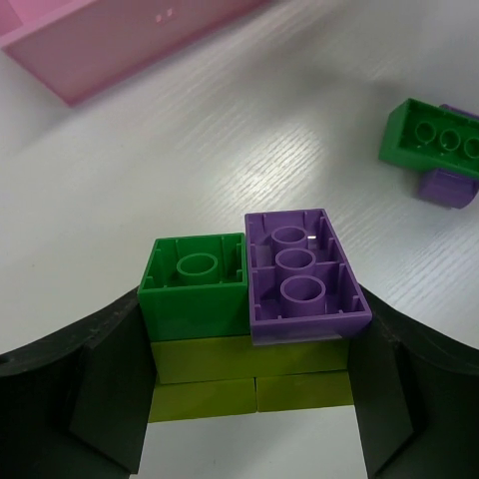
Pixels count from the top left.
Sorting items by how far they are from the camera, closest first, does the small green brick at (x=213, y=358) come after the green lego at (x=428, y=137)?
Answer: no
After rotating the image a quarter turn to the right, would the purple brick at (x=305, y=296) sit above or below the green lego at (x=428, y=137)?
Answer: above
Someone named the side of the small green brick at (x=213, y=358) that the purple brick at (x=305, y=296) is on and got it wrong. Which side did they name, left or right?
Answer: left
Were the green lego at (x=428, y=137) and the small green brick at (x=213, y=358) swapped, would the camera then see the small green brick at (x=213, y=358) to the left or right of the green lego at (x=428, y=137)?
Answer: right
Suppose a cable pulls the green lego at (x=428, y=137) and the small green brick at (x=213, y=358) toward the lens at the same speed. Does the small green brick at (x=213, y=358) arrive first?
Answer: yes
